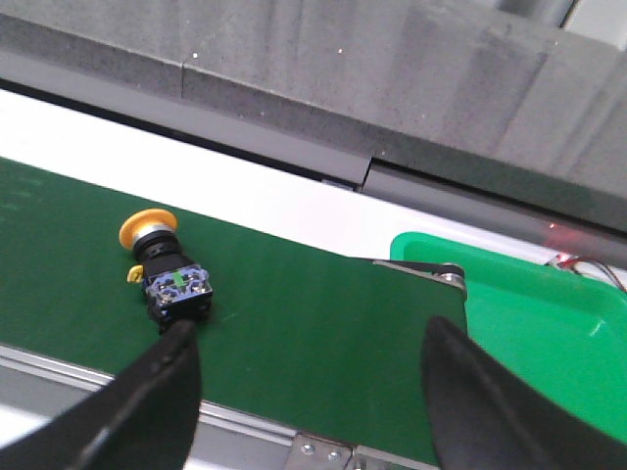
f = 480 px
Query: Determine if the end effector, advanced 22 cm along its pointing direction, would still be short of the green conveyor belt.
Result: No.
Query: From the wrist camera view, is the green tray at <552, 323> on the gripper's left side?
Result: No.
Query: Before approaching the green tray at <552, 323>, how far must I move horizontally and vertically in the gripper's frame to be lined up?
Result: Right: 23.5 cm, then down: 19.1 cm.
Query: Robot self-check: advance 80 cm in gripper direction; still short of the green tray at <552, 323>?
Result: No.
